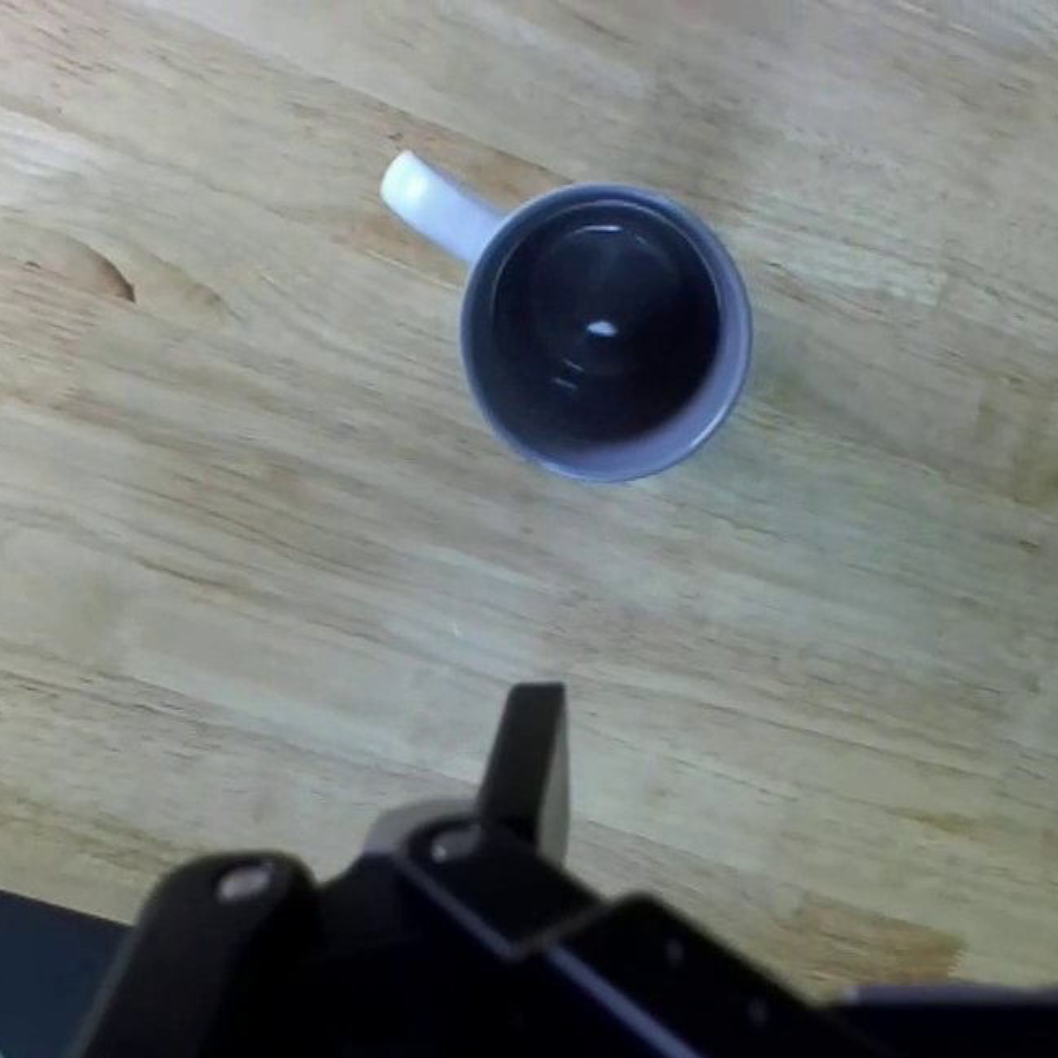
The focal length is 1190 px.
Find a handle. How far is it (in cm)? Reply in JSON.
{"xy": [449, 216], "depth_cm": 34.9}
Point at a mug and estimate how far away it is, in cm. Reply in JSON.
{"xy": [601, 297], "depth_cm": 45.6}
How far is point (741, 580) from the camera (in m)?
0.505
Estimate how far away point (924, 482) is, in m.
0.494
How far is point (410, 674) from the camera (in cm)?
51.1
